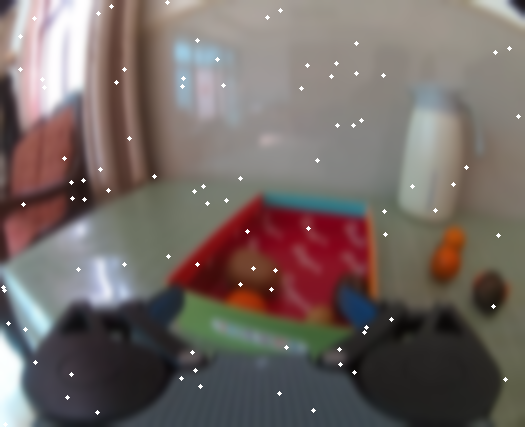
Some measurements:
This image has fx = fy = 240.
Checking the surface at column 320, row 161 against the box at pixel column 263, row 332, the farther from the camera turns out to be the surface at column 320, row 161.
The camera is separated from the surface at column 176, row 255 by 333 mm.
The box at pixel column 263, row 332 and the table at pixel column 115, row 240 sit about 333 mm from each other.
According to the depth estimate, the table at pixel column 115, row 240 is 375 mm from the camera.
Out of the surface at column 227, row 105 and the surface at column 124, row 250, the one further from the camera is the surface at column 227, row 105.
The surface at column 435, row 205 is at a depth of 373 mm.
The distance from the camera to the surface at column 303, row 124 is 539 mm.
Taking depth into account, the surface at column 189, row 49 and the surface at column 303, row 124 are 406 mm apart.
